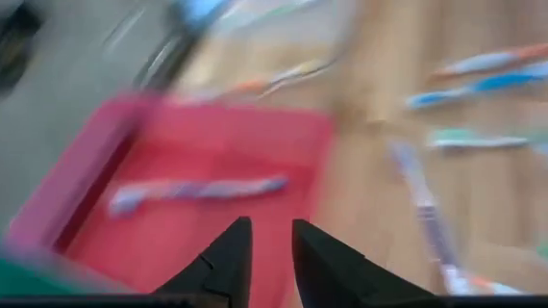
Question: left or right to line up w/ the toothbrush at 493,61?
Answer: The toothbrush at 493,61? right.

Question: At what distance from the camera does the toothbrush at 493,61 appear in cm? Roughly is fine.
Answer: Roughly 32 cm from the viewpoint.

Question: camera image wise should i go up or down to be aiming at the toothbrush at 493,61
Answer: Move the hand up.

